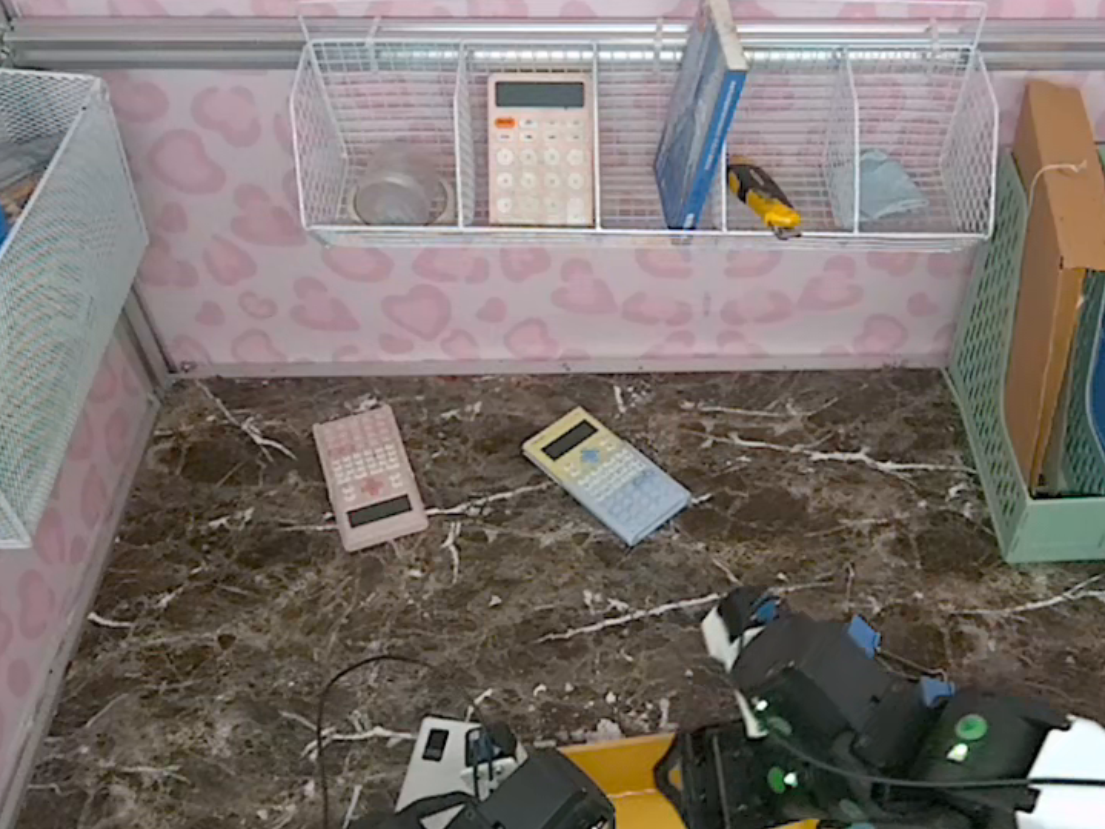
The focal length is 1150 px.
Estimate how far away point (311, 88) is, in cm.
97.7
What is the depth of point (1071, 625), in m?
1.027
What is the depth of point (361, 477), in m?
1.129
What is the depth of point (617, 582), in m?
1.061
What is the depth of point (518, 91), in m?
0.955
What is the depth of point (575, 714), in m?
0.973
